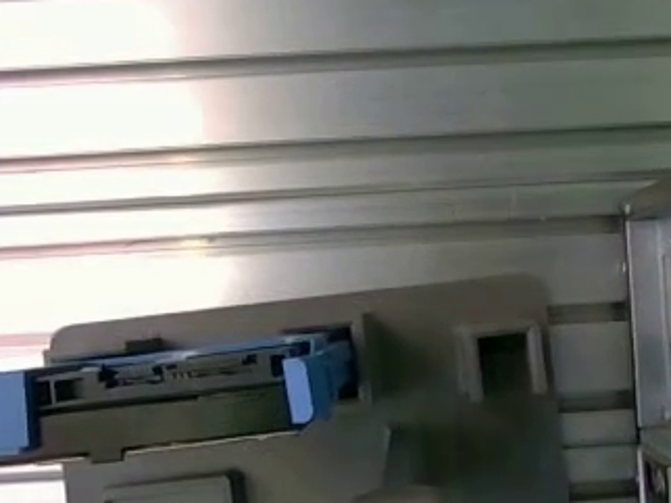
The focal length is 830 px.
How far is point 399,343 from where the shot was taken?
1.188 ft

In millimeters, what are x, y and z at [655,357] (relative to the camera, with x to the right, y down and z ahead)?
(139, 46, 344)

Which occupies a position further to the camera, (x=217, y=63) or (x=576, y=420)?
(x=217, y=63)

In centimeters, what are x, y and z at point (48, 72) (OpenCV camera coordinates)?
(-12.8, -8.1, 39.2)

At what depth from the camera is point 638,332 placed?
348mm

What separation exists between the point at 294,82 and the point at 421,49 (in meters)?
0.059

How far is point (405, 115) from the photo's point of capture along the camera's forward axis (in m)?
0.374

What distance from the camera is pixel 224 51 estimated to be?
0.384m

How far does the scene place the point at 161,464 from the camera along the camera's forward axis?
36.7 cm

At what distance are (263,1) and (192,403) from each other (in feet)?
0.742

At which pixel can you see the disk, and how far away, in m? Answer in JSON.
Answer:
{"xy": [167, 380], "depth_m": 0.220}

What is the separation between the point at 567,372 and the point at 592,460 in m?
0.041

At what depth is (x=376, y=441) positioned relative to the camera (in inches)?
14.16

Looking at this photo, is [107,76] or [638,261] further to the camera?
[107,76]

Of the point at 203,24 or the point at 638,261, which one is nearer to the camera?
the point at 638,261

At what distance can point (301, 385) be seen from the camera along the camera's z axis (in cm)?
20.5

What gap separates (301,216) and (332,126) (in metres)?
0.043

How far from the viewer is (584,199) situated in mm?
364
